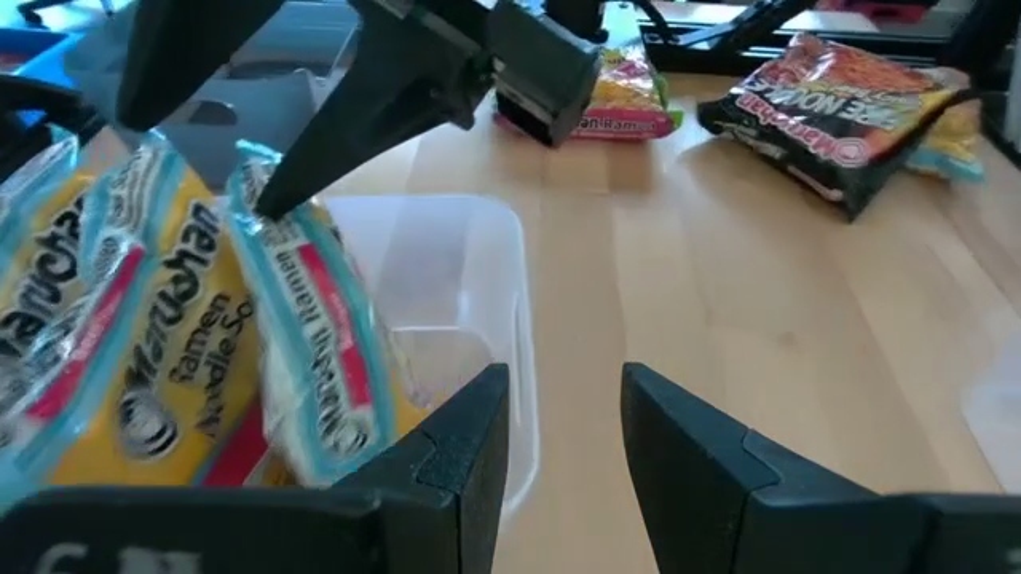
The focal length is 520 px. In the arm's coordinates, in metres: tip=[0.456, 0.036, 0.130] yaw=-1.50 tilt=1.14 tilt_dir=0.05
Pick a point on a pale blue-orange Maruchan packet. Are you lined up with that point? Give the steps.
Pale blue-orange Maruchan packet: pixel (339, 408)
Spot straight below the gripper: below the image
Offset right in the image ≈ -0.058 m
Offset up in the image ≈ 0.016 m
Image right, in the arm's axes = (cos(yaw), sin(yaw)) = (cos(-1.50), sin(-1.50)) = (0.071, -0.997)
Image up, in the arm's axes = (-sin(yaw), cos(yaw)) = (0.997, 0.071)
Move = offset right · image right + offset up · image up = -0.058 · (0.071, -0.997) + 0.016 · (0.997, 0.071) = (0.012, 0.059) m
New position = tip + move = (0.456, 0.036) + (0.012, 0.059) = (0.468, 0.095) m
Distance to move = √(0.012² + 0.059²) = 0.060 m
Lined up (within 0.02 m)? 0.060 ≥ 0.02, so no
